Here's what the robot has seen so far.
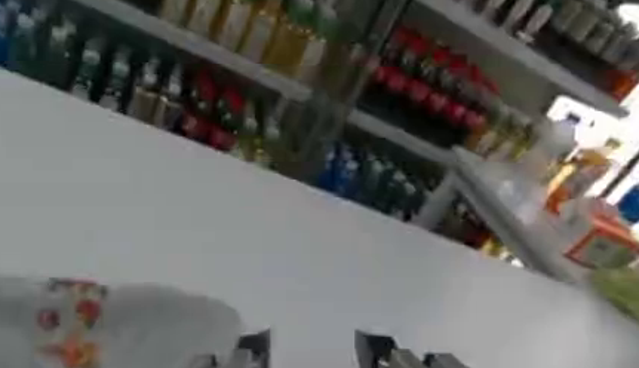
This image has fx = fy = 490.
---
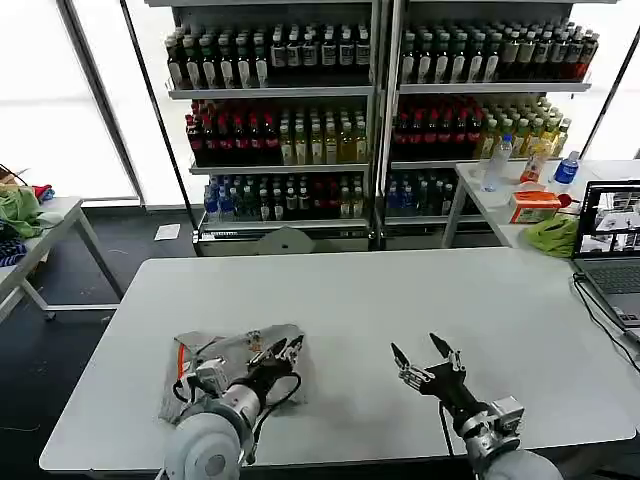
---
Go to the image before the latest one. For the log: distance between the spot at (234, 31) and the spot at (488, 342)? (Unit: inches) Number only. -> 38.9
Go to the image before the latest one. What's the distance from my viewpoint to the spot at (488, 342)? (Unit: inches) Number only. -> 20.5
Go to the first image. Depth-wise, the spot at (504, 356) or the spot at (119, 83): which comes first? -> spot at (504, 356)
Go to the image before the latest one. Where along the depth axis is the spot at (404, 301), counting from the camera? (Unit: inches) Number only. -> 19.7
